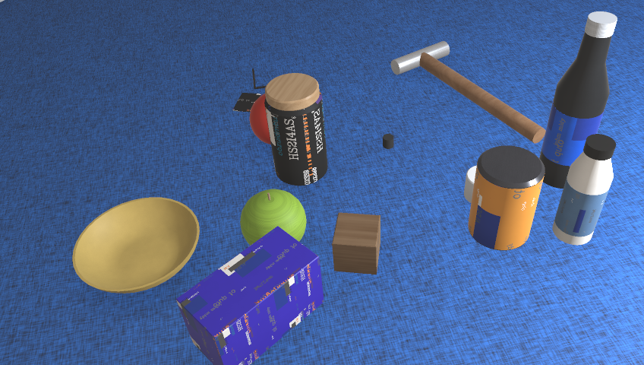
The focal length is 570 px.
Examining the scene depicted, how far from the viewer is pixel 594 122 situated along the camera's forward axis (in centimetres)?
69.7

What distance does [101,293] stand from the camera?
2.260ft

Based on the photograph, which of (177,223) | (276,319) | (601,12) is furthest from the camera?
(177,223)

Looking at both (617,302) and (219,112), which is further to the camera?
(219,112)

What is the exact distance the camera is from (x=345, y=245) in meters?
0.654

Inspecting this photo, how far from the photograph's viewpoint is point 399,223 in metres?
0.741

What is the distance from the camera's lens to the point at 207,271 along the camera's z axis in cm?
70.4

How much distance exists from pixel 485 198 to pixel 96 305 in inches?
18.53

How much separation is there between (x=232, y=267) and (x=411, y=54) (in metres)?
0.568

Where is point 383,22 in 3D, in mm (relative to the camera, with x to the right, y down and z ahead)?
(123, -323, 1155)

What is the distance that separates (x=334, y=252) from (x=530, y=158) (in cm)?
24.8

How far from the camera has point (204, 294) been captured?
57.7 cm

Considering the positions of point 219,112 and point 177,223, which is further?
point 219,112

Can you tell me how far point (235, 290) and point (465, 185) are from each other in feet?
1.131

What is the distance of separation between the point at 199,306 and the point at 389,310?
21.3 cm

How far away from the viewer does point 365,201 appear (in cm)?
77.5

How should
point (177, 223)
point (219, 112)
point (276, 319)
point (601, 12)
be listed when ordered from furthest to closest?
point (219, 112)
point (177, 223)
point (601, 12)
point (276, 319)

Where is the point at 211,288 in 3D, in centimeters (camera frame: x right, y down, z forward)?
(-11.2, 10.8, 58.2)

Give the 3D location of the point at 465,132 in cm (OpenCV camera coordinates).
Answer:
(21.8, -7.6, 87.2)

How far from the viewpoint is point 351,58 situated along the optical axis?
1.057 metres

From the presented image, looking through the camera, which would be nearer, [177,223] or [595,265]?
[595,265]

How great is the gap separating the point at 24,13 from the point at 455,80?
3.260 ft

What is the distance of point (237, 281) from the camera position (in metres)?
0.586
